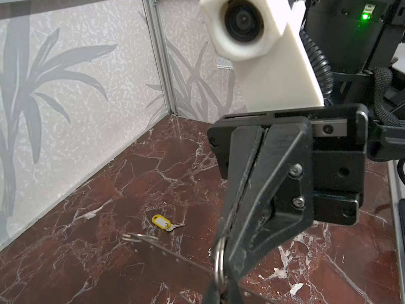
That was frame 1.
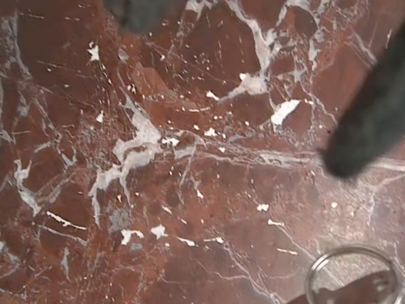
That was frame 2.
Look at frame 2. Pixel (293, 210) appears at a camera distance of 319 millimeters.
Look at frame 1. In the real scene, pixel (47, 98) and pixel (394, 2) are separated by 636 millimeters, point to point.
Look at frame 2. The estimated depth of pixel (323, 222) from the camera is 320 millimeters.
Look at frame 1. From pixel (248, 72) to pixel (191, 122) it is 671 millimeters.
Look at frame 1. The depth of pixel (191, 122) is 809 millimeters.
